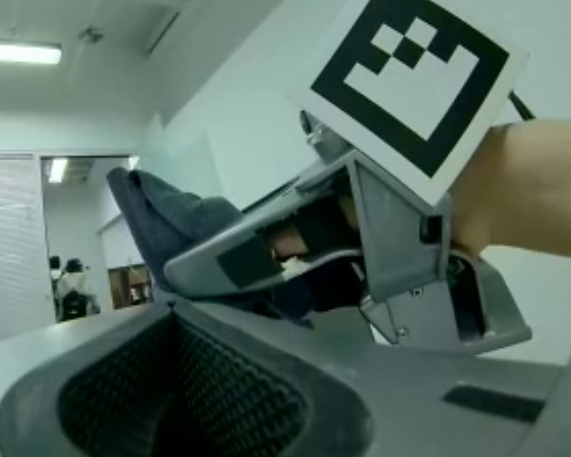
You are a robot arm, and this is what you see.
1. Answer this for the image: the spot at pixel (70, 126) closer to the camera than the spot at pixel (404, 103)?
Nope
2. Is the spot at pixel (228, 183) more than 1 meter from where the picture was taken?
Yep
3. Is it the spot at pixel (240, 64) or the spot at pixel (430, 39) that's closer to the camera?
spot at pixel (430, 39)
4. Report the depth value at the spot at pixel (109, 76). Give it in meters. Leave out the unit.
2.60
